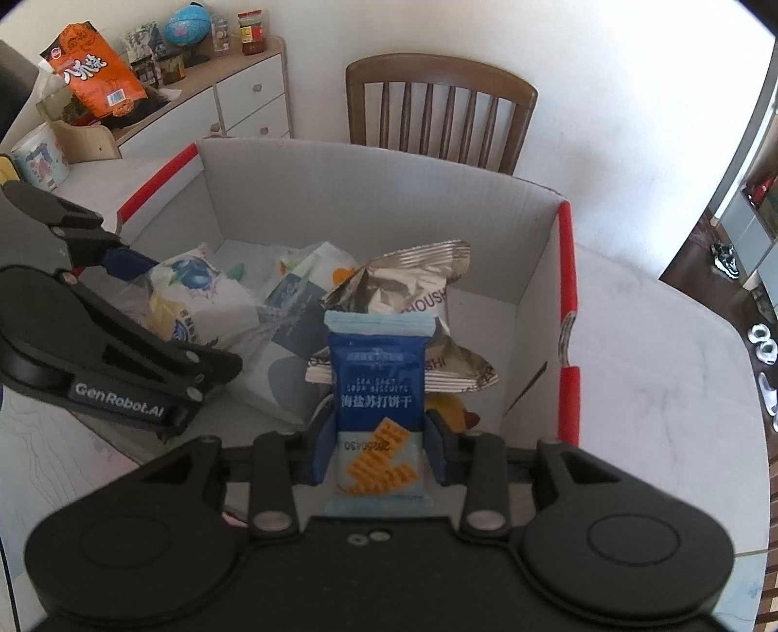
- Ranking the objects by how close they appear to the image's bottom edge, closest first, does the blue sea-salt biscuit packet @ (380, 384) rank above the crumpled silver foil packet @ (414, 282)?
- yes
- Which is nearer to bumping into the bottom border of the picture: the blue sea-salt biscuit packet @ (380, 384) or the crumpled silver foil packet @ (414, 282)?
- the blue sea-salt biscuit packet
